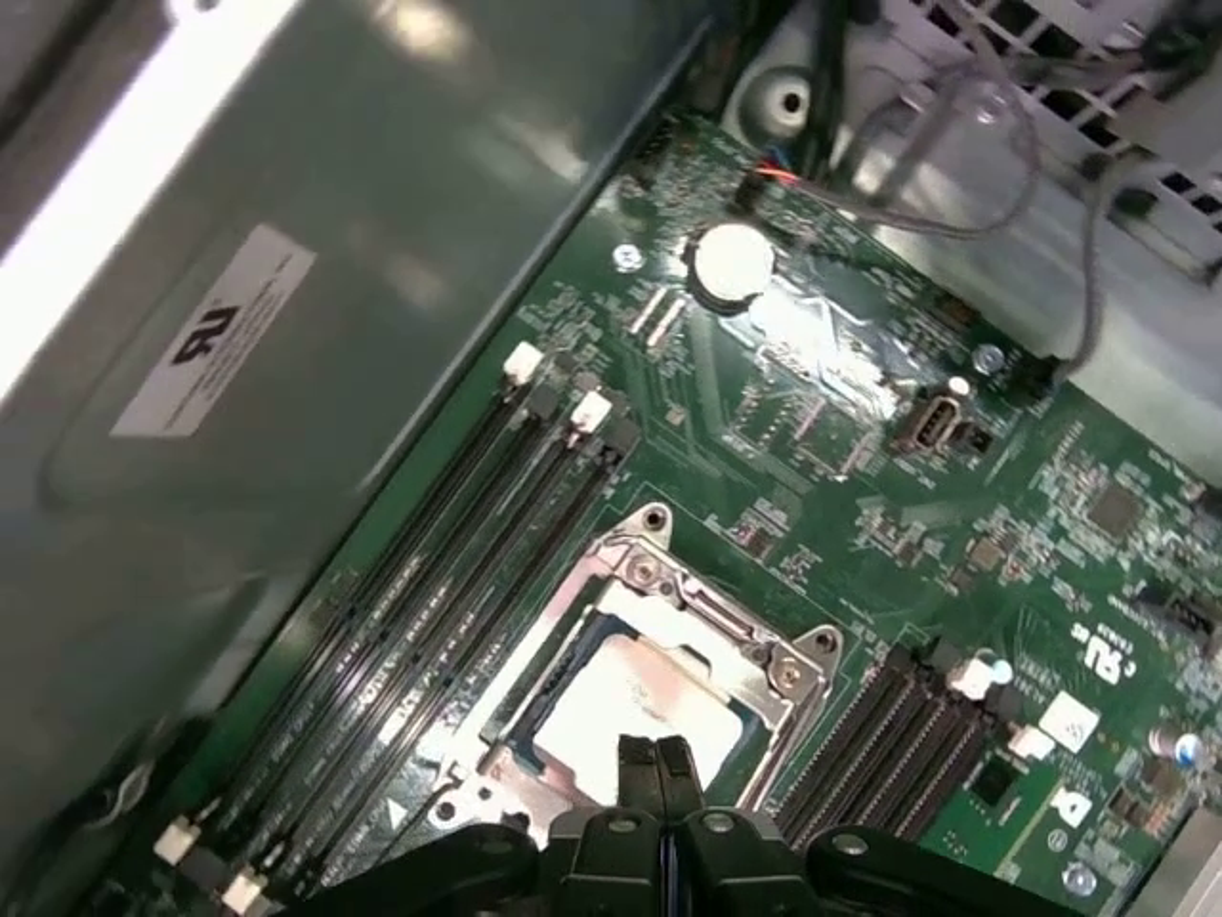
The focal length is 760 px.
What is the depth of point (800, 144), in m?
0.214
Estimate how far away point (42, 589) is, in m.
0.094
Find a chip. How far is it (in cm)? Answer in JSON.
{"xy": [1117, 507], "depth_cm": 20.2}
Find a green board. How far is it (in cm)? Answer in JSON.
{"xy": [1016, 549], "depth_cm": 20.2}
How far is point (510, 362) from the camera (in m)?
0.182
